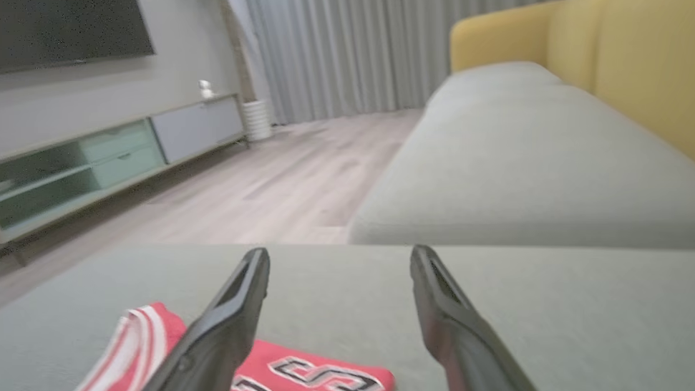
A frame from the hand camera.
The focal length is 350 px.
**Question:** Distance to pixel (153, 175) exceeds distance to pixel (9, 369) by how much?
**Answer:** 1.93 m

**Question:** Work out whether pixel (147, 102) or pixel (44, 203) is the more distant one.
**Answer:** Pixel (147, 102)

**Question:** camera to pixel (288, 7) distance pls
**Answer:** 3.64 m

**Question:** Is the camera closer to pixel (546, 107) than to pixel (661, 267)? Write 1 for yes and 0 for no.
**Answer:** 0

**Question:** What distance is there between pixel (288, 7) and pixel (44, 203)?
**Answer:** 2.84 m

